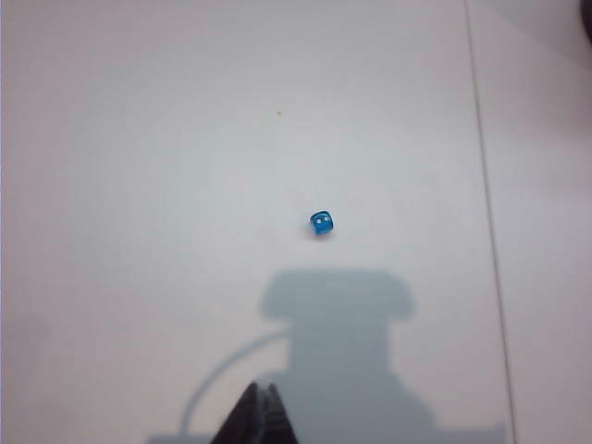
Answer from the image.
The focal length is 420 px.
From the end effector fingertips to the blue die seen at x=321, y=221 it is 6.6 in.
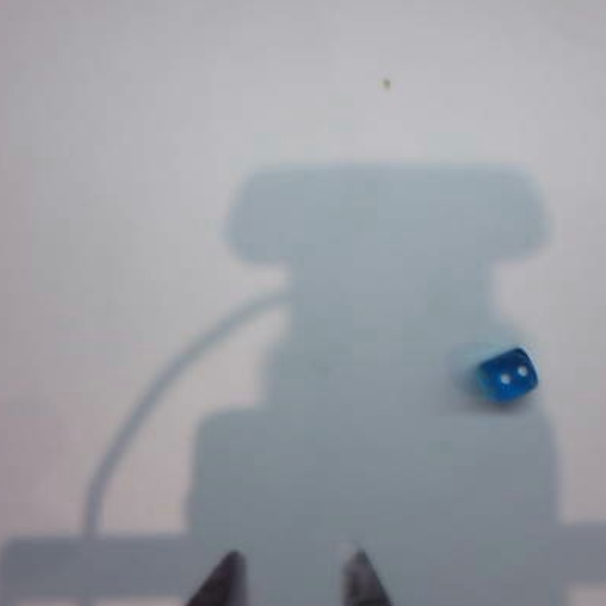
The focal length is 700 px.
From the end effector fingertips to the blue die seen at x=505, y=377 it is 3.6 in.
